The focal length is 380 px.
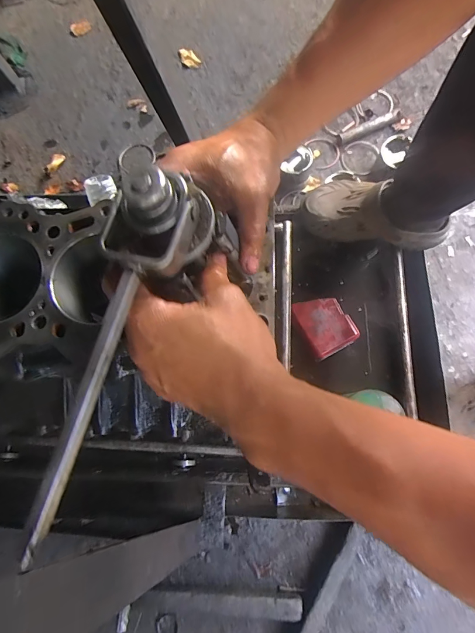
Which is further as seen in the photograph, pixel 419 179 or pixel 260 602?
pixel 260 602

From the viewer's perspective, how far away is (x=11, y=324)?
0.360 m

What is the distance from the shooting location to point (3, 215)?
1.276 ft

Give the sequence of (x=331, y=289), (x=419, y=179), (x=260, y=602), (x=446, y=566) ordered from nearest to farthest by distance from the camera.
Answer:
1. (x=446, y=566)
2. (x=419, y=179)
3. (x=260, y=602)
4. (x=331, y=289)

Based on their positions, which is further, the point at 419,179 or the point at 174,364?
the point at 419,179

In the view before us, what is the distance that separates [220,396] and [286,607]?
0.734 metres

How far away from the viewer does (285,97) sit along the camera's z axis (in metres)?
0.290

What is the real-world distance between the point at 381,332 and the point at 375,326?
1.9 centimetres

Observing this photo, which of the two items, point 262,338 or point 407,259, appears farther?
point 407,259

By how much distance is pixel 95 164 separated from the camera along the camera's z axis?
40.32 inches

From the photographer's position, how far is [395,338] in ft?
2.773

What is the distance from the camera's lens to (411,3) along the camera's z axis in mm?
254

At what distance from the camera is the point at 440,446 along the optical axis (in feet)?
0.569

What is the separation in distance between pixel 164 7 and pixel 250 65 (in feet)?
0.951

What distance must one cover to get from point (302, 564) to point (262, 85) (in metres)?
1.215

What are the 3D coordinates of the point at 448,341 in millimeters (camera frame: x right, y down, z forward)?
(479, 56, 852)

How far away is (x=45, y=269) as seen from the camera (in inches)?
14.67

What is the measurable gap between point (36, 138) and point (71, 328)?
956 mm

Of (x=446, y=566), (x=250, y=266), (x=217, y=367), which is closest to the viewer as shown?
(x=446, y=566)

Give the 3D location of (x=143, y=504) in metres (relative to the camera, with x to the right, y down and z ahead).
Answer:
(-0.207, 0.413, 0.826)

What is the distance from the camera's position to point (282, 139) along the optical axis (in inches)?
11.71

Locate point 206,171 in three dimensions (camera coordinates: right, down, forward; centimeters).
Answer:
(-2.4, -11.1, 28.7)

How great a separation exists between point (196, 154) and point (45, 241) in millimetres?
197
